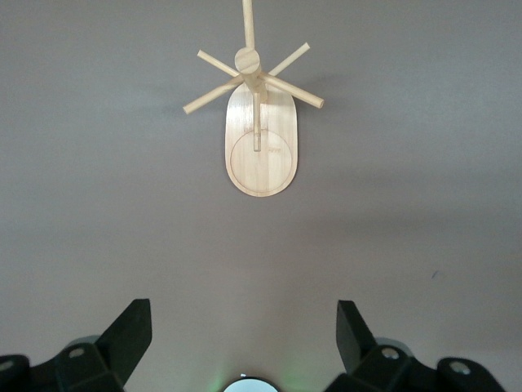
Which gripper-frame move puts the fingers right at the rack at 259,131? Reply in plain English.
Approximately 0.2 inches right, 5.4 inches up and 12.8 inches forward.
